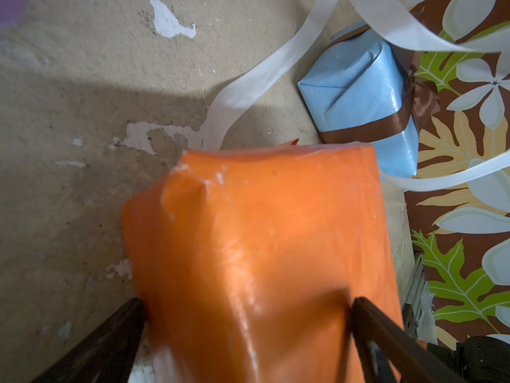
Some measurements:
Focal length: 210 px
Q1. To get to the brown ribbon seen at x=420, y=94, what vertical direction in the photo does the white ribbon seen at x=386, y=15 need to move in?
Options: up | down
A1. down

Q2. Determine whether the white ribbon seen at x=386, y=15 lies to the left or right of the gripper fingers in image coordinates.
Options: right | left
A2. right

Q3. Looking at this photo, which direction (right or left) should the gripper shift to avoid the brown ribbon seen at x=420, y=94?
Options: right | left
A3. left

Q4. Assess: does a 8 cm forward motion of the gripper take the fingertips past the white ribbon seen at x=386, y=15?
Options: Yes | No
A4. No

